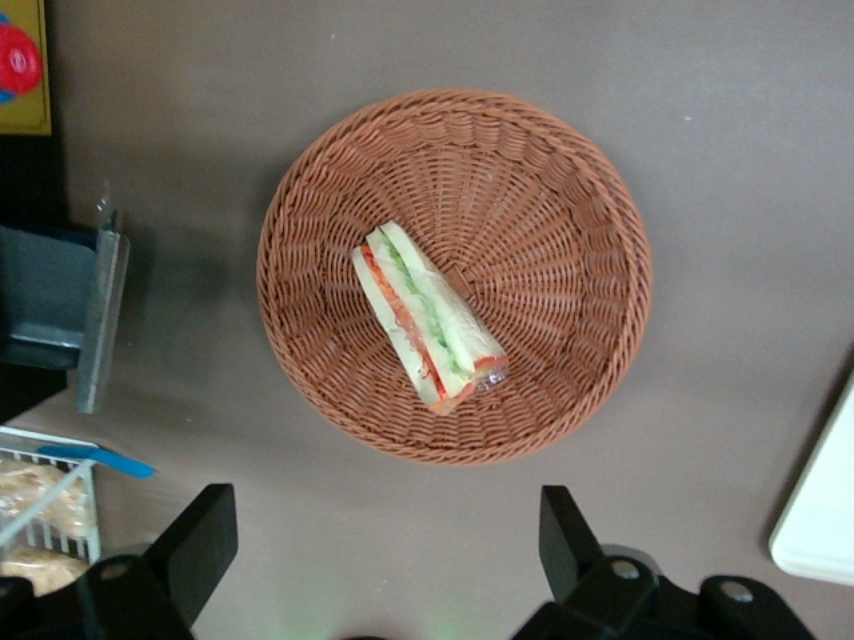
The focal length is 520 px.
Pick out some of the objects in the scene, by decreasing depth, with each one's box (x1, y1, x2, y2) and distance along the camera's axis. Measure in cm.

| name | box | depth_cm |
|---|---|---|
| white plastic basket | [0, 427, 101, 564] | 57.8 |
| wrapped bread | [0, 547, 88, 596] | 56.9 |
| blue plastic handle | [37, 445, 156, 479] | 54.2 |
| wrapped bread | [0, 460, 95, 537] | 52.2 |
| white tray | [770, 375, 854, 585] | 48.8 |
| brown wicker basket | [258, 89, 651, 464] | 39.7 |
| wrapped sandwich | [352, 221, 508, 416] | 33.9 |

